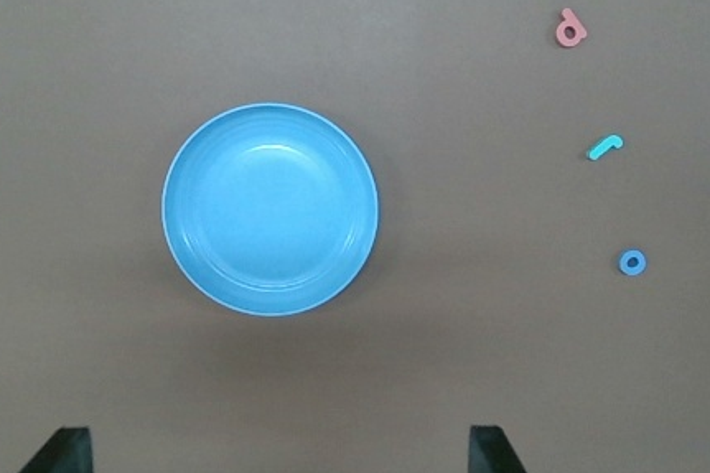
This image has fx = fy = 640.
Camera distance of the blue plate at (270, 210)? -> Roughly 605mm.
Estimate how far the blue plate sits to the left or right of the gripper tips. -> Left: 40mm.
